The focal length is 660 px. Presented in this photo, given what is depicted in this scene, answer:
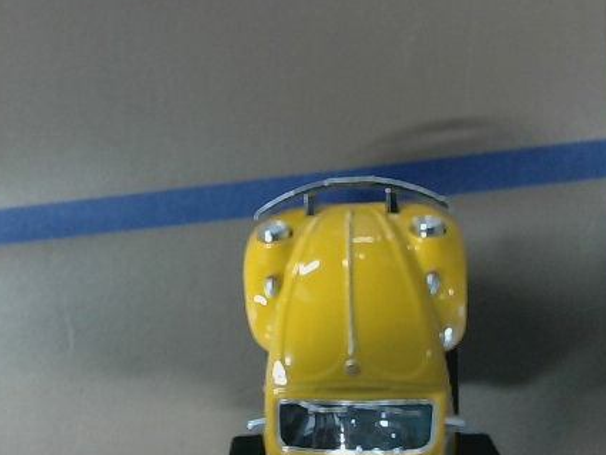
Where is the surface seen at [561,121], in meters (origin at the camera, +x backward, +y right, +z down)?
(-0.173, 0.067, -0.028)

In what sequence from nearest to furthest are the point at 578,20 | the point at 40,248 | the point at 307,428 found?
the point at 307,428
the point at 578,20
the point at 40,248

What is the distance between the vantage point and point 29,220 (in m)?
0.19

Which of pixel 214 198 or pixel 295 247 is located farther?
pixel 214 198

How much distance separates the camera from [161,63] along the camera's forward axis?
0.592 feet

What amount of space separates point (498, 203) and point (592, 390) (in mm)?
59

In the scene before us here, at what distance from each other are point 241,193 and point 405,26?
0.204 feet

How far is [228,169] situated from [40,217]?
0.06 meters

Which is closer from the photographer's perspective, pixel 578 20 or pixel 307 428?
pixel 307 428

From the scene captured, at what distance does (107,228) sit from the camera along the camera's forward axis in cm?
18.8

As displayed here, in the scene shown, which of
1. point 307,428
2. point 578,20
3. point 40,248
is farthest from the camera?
point 40,248

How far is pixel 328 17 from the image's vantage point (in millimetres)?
175

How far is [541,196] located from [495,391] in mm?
56

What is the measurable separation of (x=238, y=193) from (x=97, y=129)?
43 millimetres

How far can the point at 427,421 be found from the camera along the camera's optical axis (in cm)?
12.4

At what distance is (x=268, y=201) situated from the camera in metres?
0.18

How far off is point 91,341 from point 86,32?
0.287 ft

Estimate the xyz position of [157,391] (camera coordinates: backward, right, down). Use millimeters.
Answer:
(-194, -43, 48)

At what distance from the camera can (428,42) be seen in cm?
17.3

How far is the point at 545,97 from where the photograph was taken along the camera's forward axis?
0.17 metres

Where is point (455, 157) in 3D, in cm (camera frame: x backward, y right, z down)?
(-17.7, 4.1, -1.9)

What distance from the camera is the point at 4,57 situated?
0.18m

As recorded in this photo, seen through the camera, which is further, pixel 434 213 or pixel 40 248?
pixel 40 248
